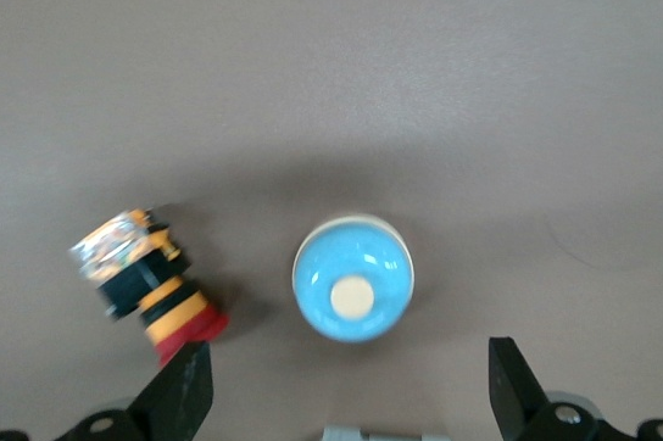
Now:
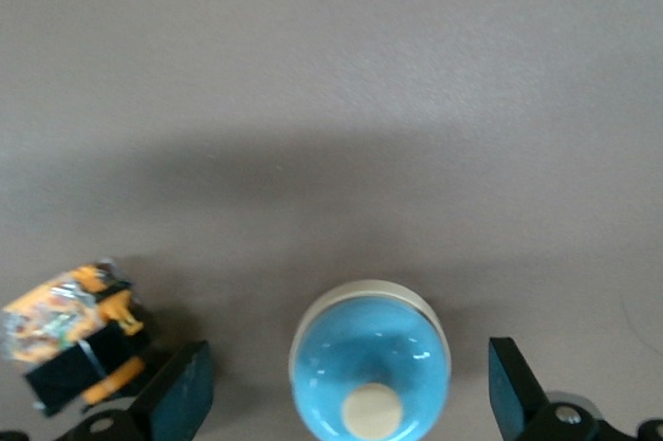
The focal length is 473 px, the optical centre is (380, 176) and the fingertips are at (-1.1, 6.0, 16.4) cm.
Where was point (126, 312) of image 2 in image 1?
[168, 242]
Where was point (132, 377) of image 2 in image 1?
[174, 288]
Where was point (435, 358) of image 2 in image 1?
[402, 268]
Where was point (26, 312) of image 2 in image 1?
[96, 243]
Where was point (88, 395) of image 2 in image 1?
[144, 302]
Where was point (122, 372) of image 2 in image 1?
[167, 284]
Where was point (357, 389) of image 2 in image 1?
[341, 279]
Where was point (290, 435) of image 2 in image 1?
[294, 337]
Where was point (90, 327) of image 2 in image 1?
[143, 251]
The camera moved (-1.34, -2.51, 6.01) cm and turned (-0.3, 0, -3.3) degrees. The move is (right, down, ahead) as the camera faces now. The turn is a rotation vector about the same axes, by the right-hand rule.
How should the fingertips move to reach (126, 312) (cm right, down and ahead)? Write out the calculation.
In image 1: (168, 242)
Lens distortion: small
Without the rotation = (168, 242) rotated by (0.3, 0, 3.3) degrees = (165, 227)
Parallax in y = 227 − 312 = -85 px
Pixels from centre = 227 − 176 = 51 px
Depth = (focal length × move down − pixels from centre × move ahead) / parallax = (473 × (-2.51) − 51 × 6.01) / (-85) = (-1187.23 − 306.51) / (-85) = -1493.74 / (-85) = 17.6 cm
Right of the camera ≈ -9.6 cm
Down from the camera ≈ 5.1 cm
From the fingertips = (right, down, depth) − fingertips = (-9.6, 5.1, 17.6) − (-1.1, 6.0, 16.4) = (-8.5, -0.9, 1.2) cm
Between the fingers? no
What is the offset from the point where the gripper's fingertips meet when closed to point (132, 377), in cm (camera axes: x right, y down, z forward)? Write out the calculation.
In image 1: (174, 288)
Lens distortion: small
Without the rotation = (174, 288) rotated by (0.3, 0, 3.3) degrees = (168, 273)
Parallax in y = 273 − 377 = -104 px
Pixels from centre = 273 − 176 = 97 px
Depth = (focal length × move down − pixels from centre × move ahead) / parallax = (473 × (-2.51) − 97 × 6.01) / (-104) = (-1187.23 − 582.97) / (-104) = -1770.2 / (-104) = 17.0 cm
Right of the camera = (x − centre x) × depth / focal length = (132 − 380) × 17.0 / 473 = -8.9 cm
Down from the camera = (y − centre y) × depth / focal length = (377 − 176) × 17.0 / 473 = 7.2 cm
From the fingertips = (right, down, depth) − fingertips = (-8.9, 7.2, 17.0) − (-1.1, 6.0, 16.4) = (-7.8, 1.2, 0.6) cm
Between the fingers? no
